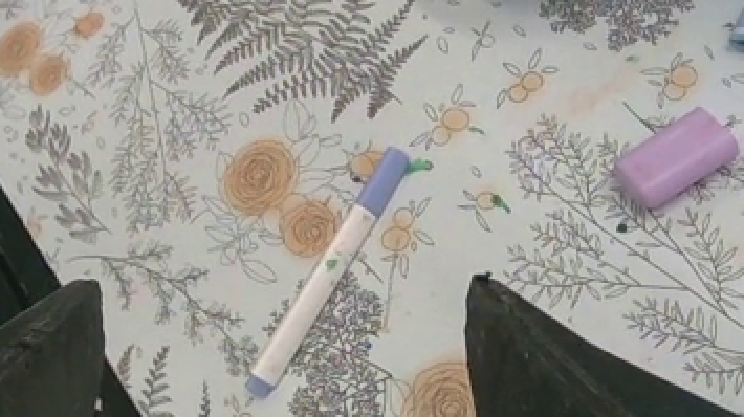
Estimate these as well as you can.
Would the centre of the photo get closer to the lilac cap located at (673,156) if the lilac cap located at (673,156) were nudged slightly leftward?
yes

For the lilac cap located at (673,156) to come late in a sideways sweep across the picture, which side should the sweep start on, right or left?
left

